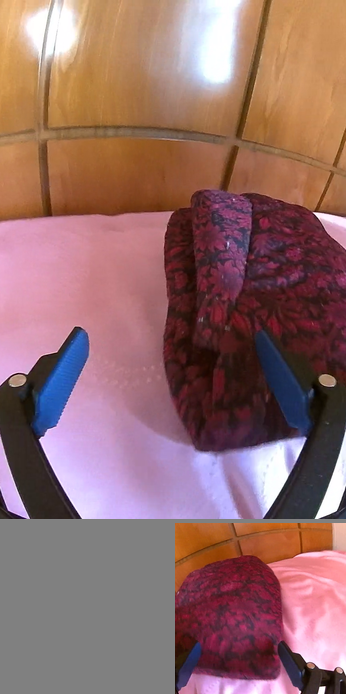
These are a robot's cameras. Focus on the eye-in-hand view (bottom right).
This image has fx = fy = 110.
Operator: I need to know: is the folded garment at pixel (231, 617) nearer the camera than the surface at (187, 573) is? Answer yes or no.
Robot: Yes
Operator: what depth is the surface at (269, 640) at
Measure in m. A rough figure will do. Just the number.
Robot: 0.15
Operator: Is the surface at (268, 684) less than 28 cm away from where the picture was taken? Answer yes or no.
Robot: Yes
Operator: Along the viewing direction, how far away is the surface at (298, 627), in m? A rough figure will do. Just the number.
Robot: 0.26
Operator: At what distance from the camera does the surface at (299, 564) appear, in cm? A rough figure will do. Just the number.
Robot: 51
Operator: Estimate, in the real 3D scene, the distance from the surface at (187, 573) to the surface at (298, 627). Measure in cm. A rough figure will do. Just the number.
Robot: 54
